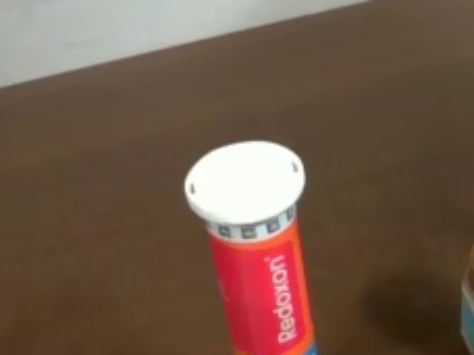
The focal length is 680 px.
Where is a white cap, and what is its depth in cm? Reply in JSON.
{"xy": [246, 179], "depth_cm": 18.3}
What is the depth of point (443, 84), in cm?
47.5
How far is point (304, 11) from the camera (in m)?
0.623
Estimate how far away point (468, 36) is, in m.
0.529
